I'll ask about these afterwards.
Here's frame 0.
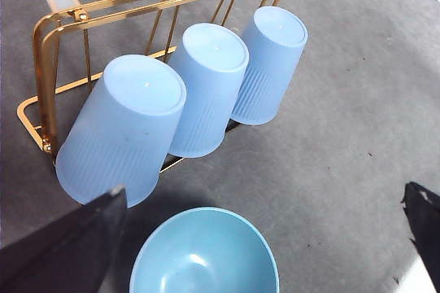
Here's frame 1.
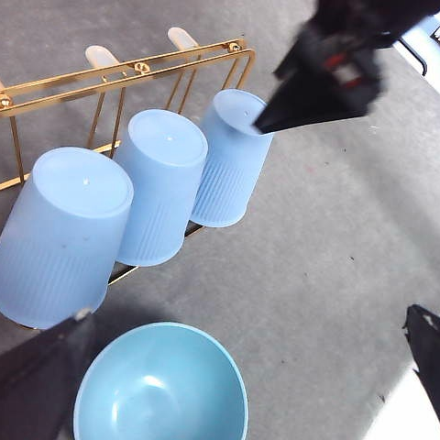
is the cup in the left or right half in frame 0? left
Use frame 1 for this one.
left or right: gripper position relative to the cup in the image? right
